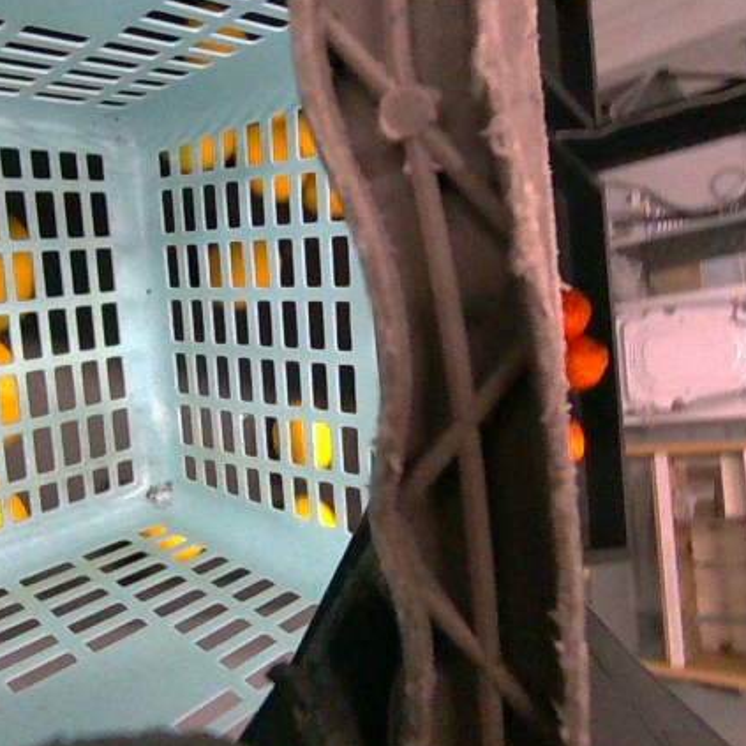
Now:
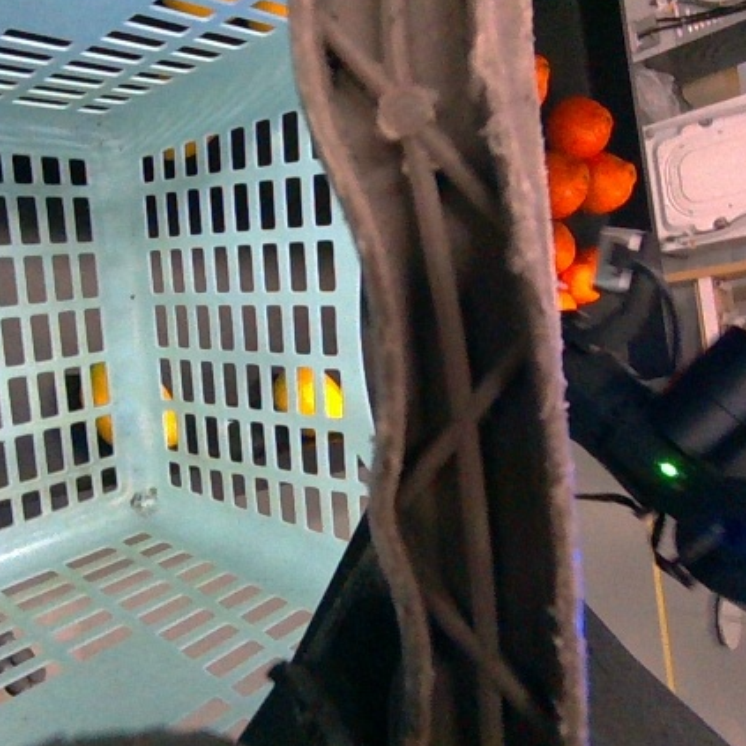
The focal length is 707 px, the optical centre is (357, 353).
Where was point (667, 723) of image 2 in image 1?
on the gripper
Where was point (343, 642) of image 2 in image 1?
on the gripper
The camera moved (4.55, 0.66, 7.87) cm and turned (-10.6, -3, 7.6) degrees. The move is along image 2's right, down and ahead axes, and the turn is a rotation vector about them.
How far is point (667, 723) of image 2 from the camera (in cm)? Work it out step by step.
Match in image 1: it moves with the camera, so can't triangulate
Depth ≈ 5.7 cm
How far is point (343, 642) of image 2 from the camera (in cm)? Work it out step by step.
Match in image 1: it moves with the camera, so can't triangulate
Depth ≈ 6.4 cm
